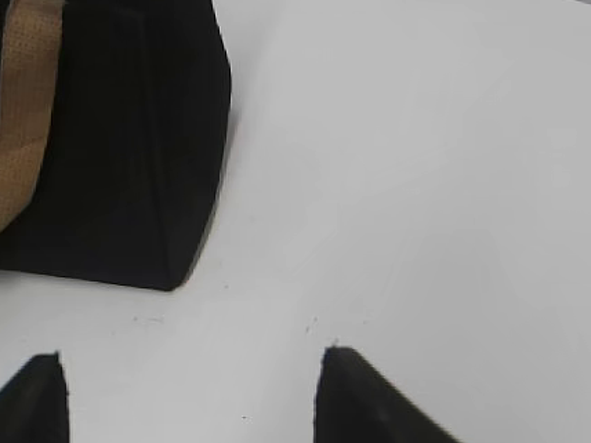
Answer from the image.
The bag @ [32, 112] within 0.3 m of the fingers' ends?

yes

